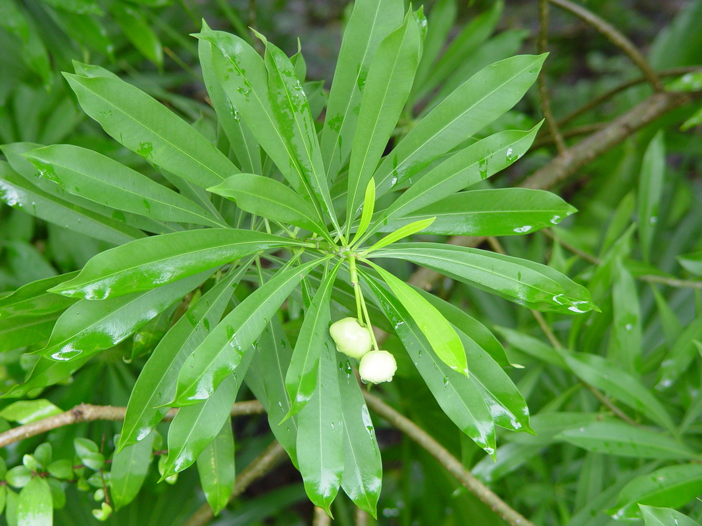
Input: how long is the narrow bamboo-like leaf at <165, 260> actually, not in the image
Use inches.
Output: About 4.5 in.
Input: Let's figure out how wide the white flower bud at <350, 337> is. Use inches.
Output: About 0.7 in.
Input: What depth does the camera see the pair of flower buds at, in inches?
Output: About 12.3 in.
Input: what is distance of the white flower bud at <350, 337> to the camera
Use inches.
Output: About 12.2 in.
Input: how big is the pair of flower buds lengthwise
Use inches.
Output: About 1.6 in.
